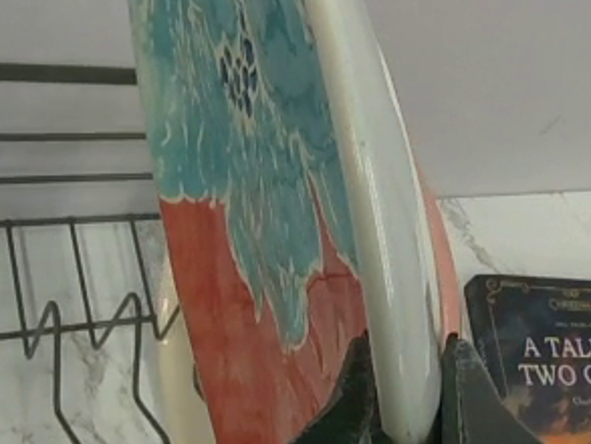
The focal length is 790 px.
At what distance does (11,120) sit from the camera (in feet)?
1.237

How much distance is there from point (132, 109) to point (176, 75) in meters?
0.172

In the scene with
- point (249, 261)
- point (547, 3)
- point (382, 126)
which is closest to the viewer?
point (382, 126)

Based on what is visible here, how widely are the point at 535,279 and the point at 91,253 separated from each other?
276mm

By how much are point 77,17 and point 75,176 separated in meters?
0.100

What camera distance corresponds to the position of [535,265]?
548mm

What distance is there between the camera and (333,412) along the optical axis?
0.343 feet

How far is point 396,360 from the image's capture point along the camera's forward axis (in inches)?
3.88

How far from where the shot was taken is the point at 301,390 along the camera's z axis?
187 mm

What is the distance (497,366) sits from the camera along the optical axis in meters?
0.468

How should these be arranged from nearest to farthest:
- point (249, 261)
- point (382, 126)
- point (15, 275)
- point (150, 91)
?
point (382, 126)
point (249, 261)
point (150, 91)
point (15, 275)

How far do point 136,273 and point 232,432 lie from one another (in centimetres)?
21.5

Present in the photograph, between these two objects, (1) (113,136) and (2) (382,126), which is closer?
(2) (382,126)

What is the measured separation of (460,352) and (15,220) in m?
0.348

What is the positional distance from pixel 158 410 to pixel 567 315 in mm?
265

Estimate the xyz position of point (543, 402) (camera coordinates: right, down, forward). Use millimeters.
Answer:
(151, 111, 463)

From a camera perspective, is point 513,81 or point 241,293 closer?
point 241,293

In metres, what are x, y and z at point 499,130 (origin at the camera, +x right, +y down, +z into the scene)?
(0.131, -0.059, 0.496)

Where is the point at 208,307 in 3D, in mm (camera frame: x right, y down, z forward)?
(-25, 26, 247)

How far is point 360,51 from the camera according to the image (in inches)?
3.96

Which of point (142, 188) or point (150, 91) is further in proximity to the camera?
point (142, 188)

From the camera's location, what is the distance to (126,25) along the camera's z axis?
0.348 meters

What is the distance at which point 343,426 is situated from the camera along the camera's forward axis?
0.322ft
